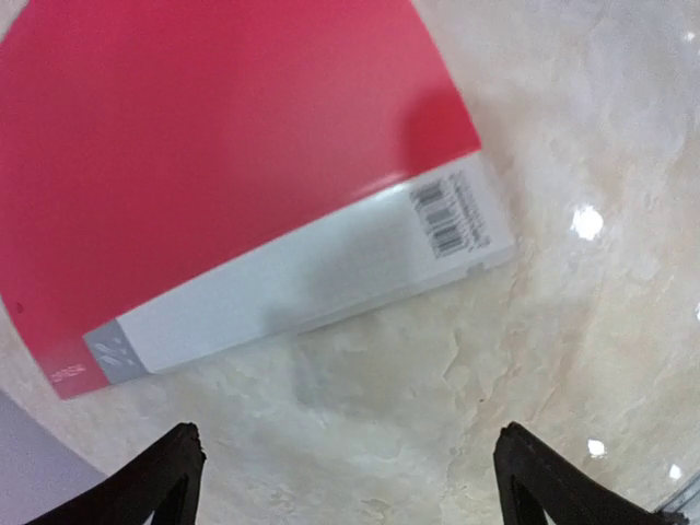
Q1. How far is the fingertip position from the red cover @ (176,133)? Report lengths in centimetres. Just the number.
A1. 13.3

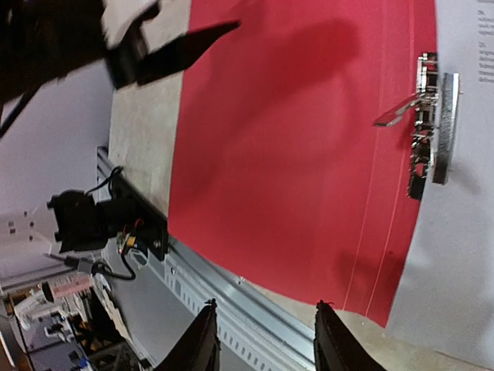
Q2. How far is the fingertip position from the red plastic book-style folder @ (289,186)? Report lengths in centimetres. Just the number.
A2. 14.9

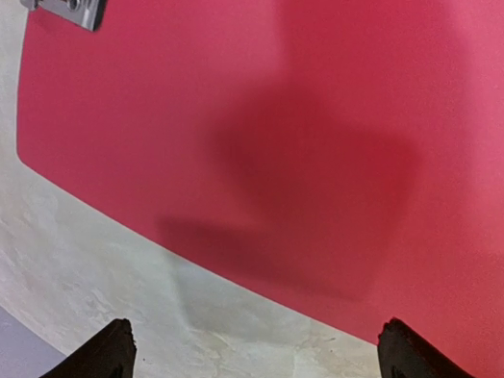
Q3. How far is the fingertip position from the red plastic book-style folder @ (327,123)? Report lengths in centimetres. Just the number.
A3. 6.8

